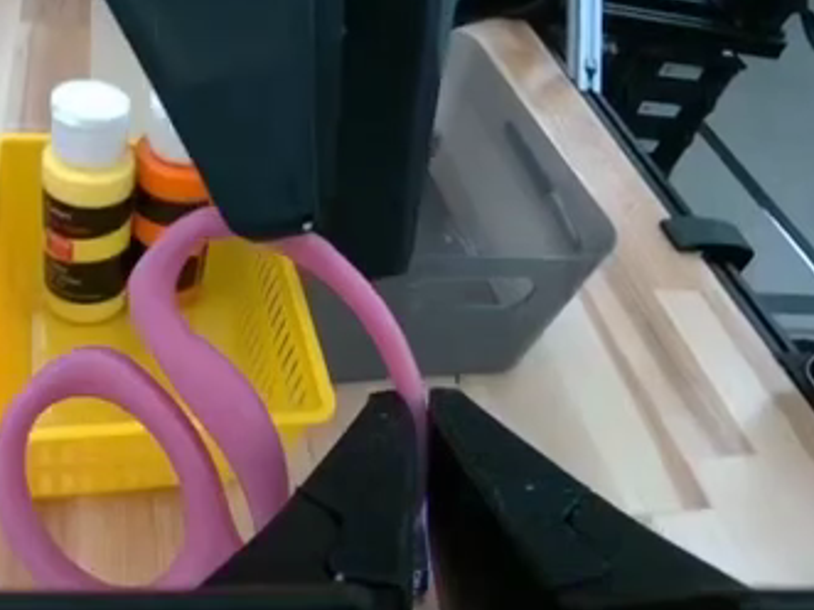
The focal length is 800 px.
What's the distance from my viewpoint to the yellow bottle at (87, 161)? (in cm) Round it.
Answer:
28
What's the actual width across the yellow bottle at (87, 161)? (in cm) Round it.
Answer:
3
